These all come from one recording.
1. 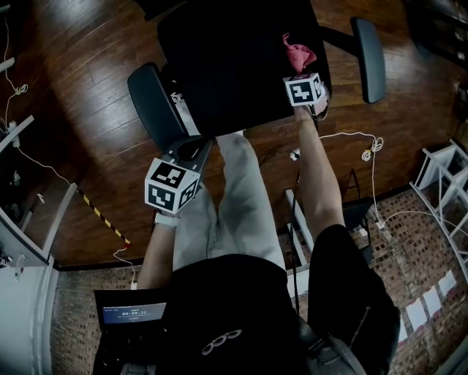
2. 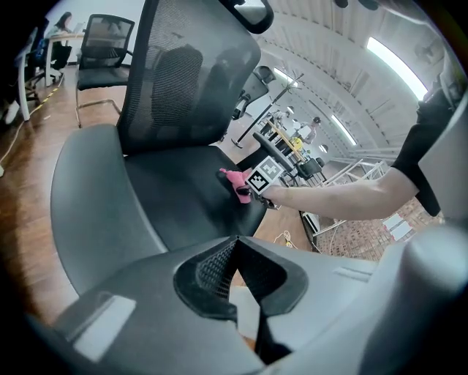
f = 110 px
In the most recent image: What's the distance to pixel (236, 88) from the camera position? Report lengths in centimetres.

31.8

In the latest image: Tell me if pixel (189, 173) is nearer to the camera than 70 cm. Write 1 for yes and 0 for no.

1

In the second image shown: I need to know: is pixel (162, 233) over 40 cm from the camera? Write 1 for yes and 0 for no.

0

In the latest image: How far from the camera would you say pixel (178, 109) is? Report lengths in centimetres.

24.9

